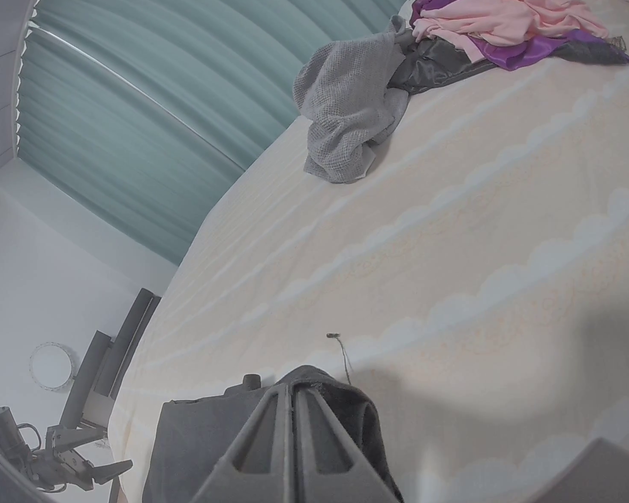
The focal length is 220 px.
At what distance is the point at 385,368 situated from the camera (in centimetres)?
10.6

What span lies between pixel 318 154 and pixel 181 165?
172.0 centimetres

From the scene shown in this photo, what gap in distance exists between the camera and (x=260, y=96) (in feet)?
3.92

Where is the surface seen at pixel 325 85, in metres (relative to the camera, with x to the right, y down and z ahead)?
(0.017, -0.192, 0.228)

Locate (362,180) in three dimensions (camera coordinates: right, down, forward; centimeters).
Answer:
(5.1, -7.6, 23.5)

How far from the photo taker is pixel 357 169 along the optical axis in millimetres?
232

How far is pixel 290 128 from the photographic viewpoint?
3.136ft

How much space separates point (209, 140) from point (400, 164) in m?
1.58

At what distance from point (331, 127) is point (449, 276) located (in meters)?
0.18

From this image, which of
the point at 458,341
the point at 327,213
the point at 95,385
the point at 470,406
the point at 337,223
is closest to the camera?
the point at 470,406

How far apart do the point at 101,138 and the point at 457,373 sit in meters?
2.35

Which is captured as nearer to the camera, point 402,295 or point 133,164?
point 402,295

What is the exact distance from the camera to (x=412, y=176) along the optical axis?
0.18 m

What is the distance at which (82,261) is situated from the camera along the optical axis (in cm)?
161.8

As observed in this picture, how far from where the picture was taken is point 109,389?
1.29 m

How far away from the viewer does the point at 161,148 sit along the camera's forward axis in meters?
1.38

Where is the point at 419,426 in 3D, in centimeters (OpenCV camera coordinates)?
(4.9, 7.6, 7.7)

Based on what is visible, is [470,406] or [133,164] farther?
[133,164]

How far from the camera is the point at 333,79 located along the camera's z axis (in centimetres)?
22.7

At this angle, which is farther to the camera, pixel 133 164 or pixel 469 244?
pixel 133 164

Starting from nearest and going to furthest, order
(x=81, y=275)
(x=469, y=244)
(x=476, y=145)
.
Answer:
(x=469, y=244) < (x=476, y=145) < (x=81, y=275)

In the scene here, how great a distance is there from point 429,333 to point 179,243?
2.48 meters

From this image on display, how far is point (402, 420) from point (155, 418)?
411 mm
